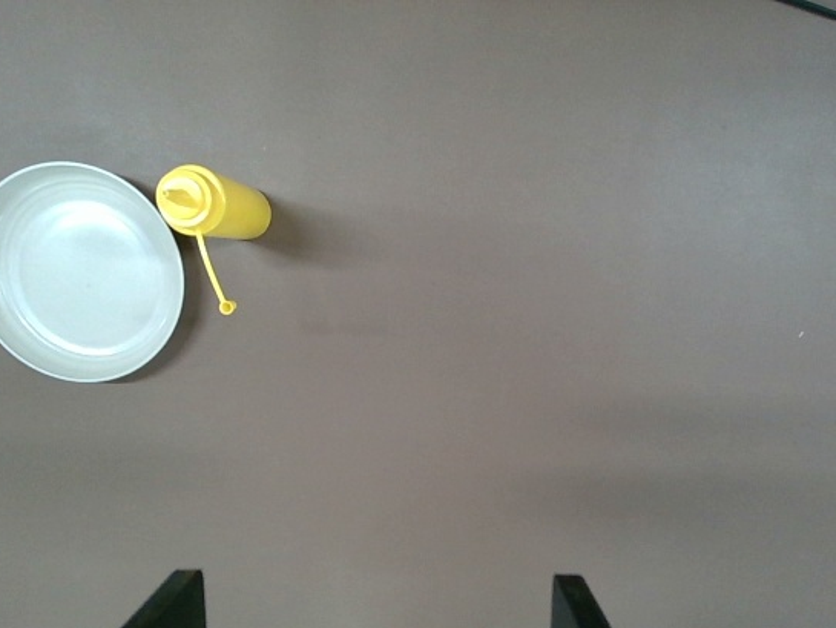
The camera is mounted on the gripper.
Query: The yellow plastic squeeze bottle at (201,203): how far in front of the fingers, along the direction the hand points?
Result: Approximately 26.0 centimetres
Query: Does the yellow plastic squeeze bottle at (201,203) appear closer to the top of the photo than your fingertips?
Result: Yes
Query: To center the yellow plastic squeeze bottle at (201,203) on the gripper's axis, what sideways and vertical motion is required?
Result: Left 13.8 centimetres, then up 14.5 centimetres
